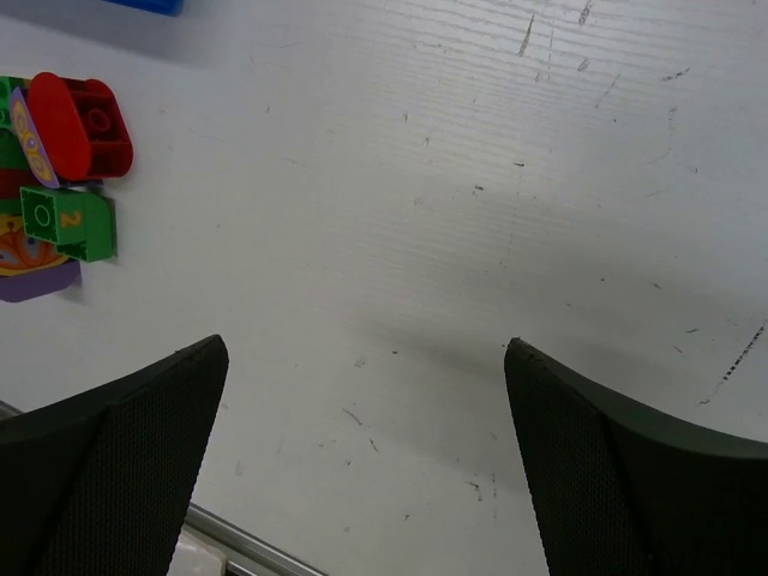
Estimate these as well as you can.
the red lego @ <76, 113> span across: 0.05 m
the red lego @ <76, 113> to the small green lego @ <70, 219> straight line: 0.07 m
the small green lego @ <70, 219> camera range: 0.30 m
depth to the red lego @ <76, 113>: 0.27 m
